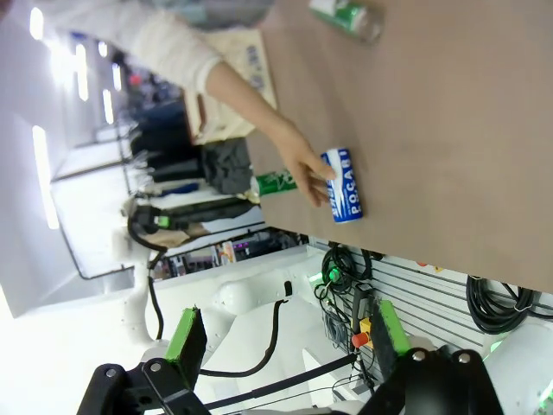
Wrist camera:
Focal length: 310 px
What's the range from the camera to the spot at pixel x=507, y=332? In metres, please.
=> Approx. 0.41 m
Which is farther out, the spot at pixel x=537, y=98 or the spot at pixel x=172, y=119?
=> The spot at pixel x=172, y=119
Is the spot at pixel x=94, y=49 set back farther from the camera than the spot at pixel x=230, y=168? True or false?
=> True
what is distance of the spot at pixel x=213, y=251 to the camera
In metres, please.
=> Approx. 2.56 m
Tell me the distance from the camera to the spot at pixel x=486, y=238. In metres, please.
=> Approx. 0.32 m
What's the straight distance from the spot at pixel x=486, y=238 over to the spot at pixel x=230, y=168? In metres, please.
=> Approx. 1.62 m
